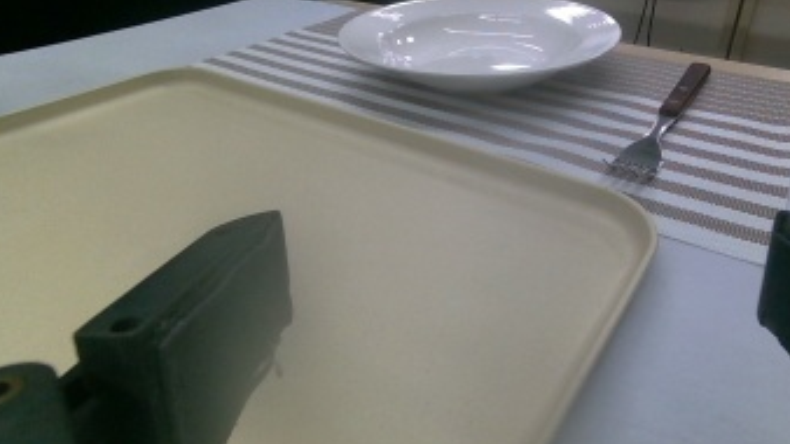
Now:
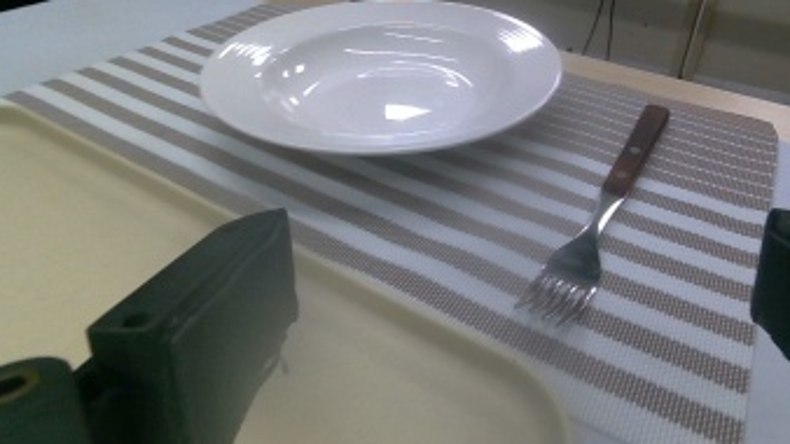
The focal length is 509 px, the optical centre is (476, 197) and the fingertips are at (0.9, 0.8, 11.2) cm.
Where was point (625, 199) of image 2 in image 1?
[677, 120]
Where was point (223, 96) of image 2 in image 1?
[356, 48]
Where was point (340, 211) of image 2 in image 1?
[449, 127]
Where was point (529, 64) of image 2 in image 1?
[593, 31]
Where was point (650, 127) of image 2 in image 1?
[696, 75]
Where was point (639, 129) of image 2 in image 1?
[687, 75]
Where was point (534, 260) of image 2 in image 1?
[608, 153]
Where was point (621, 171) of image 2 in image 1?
[674, 100]
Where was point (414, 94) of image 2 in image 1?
[500, 56]
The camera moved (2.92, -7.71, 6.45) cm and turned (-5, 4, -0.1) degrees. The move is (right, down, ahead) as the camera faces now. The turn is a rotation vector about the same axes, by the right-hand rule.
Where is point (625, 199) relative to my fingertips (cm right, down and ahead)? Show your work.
In image 1: (677, 120)
Lens distortion: small
With the camera's turn undone = (677, 120) rotated by (5, -4, 0.1) degrees = (640, 77)
Shift in y = 77 - 199 = -122 px
Pixels from centre = 77 - 197 = -120 px
Depth = (focal length * move down - pixels from centre * move ahead) / shift = (509 * (-7.71) - (-120) * 6.45) / (-122) = (-3924.39 - (-774)) / (-122) = -3150.39 / (-122) = 25.8 cm
Right of the camera = (x - centre x) * depth / focal length = (625 - 476) * 25.8 / 509 = 7.6 cm
Down from the camera = (y - centre y) * depth / focal length = (199 - 197) * 25.8 / 509 = 0.1 cm
Offset = (right, down, depth) - fingertips = (7.6, 0.1, 25.8) - (0.9, 0.8, 11.2) = (6.7, -0.7, 14.6) cm
Between the fingers? no
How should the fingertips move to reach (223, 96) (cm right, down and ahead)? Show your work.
In image 1: (356, 48)
Lens distortion: small
With the camera's turn undone = (356, 48) rotated by (5, -4, 0.1) degrees = (314, -5)
Shift in y = -5 - 96 = -101 px
Pixels from centre = -5 - 197 = -202 px
Depth = (focal length * move down - pixels from centre * move ahead) / shift = (509 * (-7.71) - (-202) * 6.45) / (-101) = (-3924.39 - (-1302.9)) / (-101) = -2621.49 / (-101) = 26.0 cm
Right of the camera = (x - centre x) * depth / focal length = (223 - 476) * 26.0 / 509 = -12.9 cm
Down from the camera = (y - centre y) * depth / focal length = (96 - 197) * 26.0 / 509 = -5.2 cm
Offset = (right, down, depth) - fingertips = (-12.9, -5.2, 26.0) - (0.9, 0.8, 11.2) = (-13.8, -6.0, 14.8) cm
Between the fingers? no
